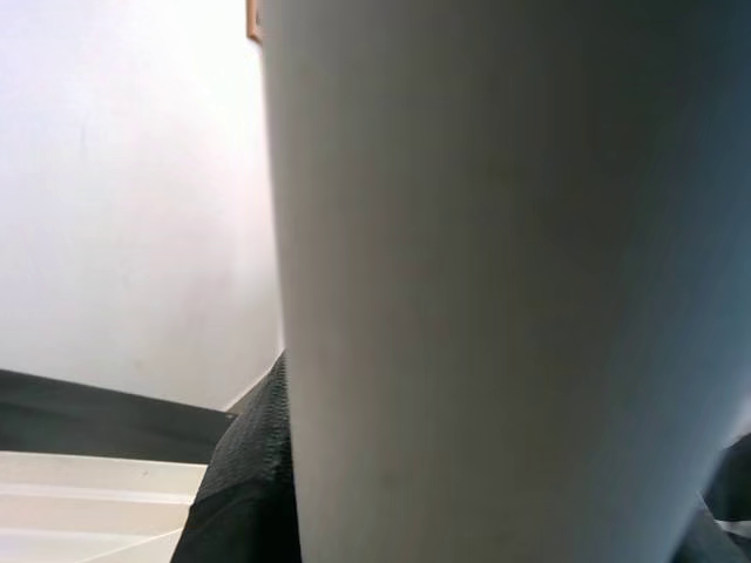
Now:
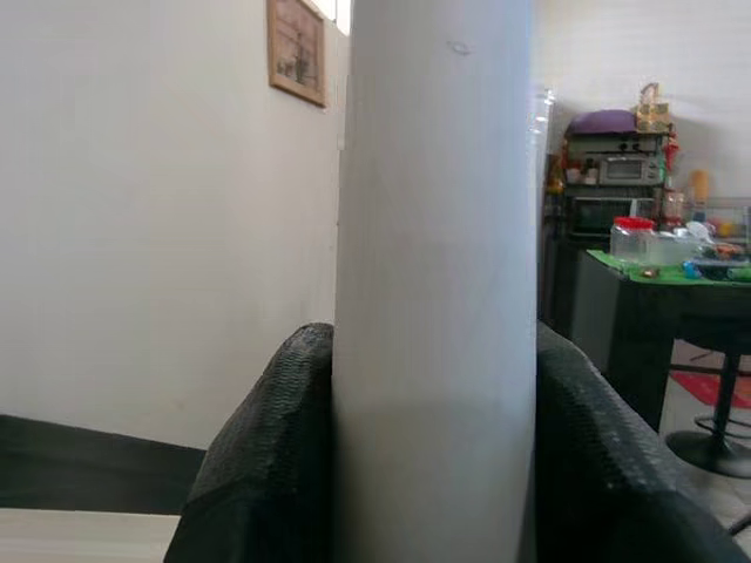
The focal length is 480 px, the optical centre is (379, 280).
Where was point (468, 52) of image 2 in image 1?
out of view
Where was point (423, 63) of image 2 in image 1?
out of view
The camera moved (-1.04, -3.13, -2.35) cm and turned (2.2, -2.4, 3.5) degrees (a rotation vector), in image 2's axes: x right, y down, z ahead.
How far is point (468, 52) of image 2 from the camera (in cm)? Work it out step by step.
Match in image 1: out of view, so can't triangulate
Depth by eye ≈ 6.6 cm
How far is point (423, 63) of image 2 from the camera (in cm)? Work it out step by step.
Match in image 1: out of view, so can't triangulate
Depth by eye ≈ 6.7 cm
